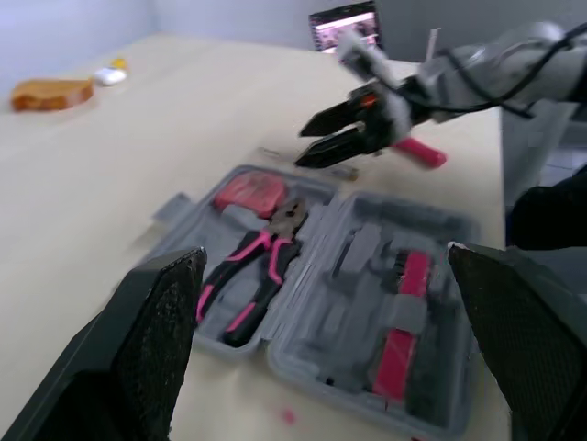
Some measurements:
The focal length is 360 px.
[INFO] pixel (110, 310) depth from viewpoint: 6.4 cm
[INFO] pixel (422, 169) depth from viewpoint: 39.9 cm
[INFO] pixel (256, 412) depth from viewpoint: 21.5 cm
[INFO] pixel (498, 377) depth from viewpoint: 8.1 cm
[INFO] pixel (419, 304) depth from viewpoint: 24.3 cm
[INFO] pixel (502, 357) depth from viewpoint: 7.9 cm
